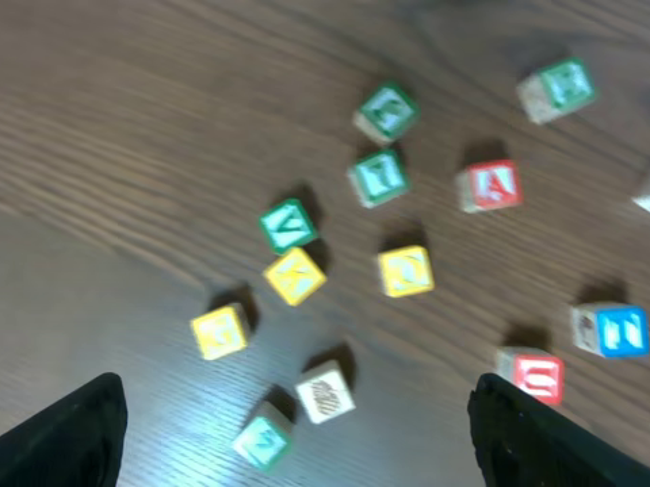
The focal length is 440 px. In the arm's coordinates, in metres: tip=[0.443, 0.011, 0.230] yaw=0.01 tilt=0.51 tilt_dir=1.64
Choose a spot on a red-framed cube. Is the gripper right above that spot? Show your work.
Red-framed cube: pixel (488, 181)
Going straight down, the gripper lands at: (303, 306)
Offset right in the image ≈ 0.125 m
Offset up in the image ≈ 0.087 m
Image right, in the arm's axes = (cos(yaw), sin(yaw)) = (cos(0.01), sin(0.01)) = (1.000, 0.010)
Image up, in the arm's axes = (-sin(yaw), cos(yaw)) = (-0.010, 1.000)
Move = offset right × image right + offset up × image up = 0.125 × (1.000, 0.010) + 0.087 × (-0.010, 1.000) = (0.124, 0.088) m
Target = tip + move = (0.443, 0.011) + (0.124, 0.088) = (0.567, 0.099) m
Length of the move = √(0.124² + 0.088²) = 0.152 m
Lined up (within 0.02 m)? 0.152 ≥ 0.02, so no
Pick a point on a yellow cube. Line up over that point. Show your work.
Yellow cube: pixel (295, 277)
Going straight down, the gripper lands at: (303, 306)
Offset right in the image ≈ -0.005 m
Offset up in the image ≈ 0.021 m
Image right, in the arm's axes = (cos(yaw), sin(yaw)) = (cos(0.01), sin(0.01)) = (1.000, 0.010)
Image up, in the arm's axes = (-sin(yaw), cos(yaw)) = (-0.010, 1.000)
Move = offset right × image right + offset up × image up = -0.005 × (1.000, 0.010) + 0.021 × (-0.010, 1.000) = (-0.005, 0.021) m
Target = tip + move = (0.443, 0.011) + (-0.005, 0.021) = (0.438, 0.032) m
Length of the move = √((-0.005)² + 0.021²) = 0.022 m
Lined up before moving (within 0.02 m)? 0.022 ≥ 0.02, so no
